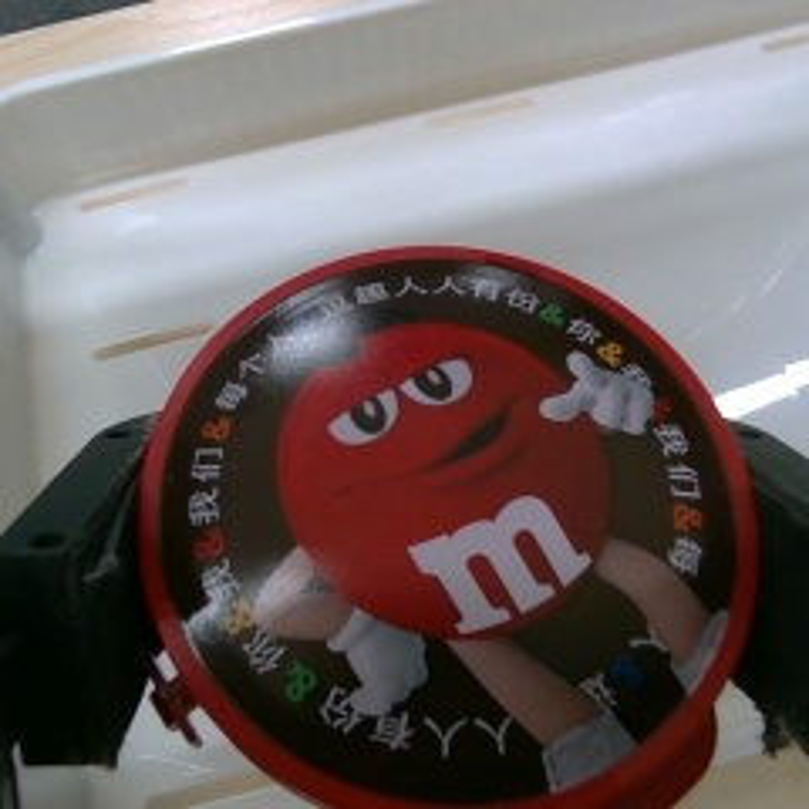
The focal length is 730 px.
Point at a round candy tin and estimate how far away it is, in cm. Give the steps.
Position in the image: (450, 524)
Edge pixels: (143, 525), (753, 525)
Span in pixels = 753 - 143 = 610 px
True span: about 6.5 cm
Depth = focal length * true span / span in pixels = 730 * 6.5 / 610 = 7.8 cm
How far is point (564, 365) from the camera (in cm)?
8.6
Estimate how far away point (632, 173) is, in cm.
22.6
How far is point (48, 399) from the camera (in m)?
0.206
